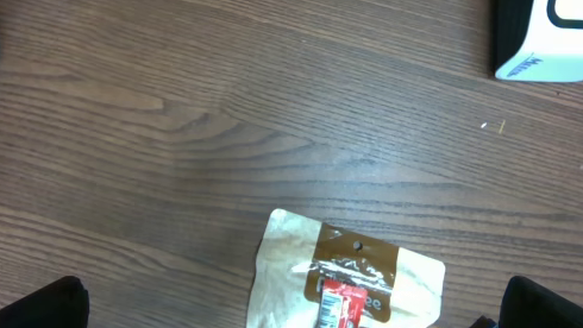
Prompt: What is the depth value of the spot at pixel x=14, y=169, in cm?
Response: 32.2 cm.

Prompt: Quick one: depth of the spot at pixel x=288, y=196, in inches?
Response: 12.9 in.

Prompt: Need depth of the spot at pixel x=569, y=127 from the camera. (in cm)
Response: 33.9 cm.

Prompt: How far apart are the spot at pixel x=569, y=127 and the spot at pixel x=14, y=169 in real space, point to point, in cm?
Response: 48.0 cm.

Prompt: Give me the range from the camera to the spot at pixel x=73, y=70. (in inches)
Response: 12.9 in.

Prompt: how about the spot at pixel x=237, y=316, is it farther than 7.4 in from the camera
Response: Yes.

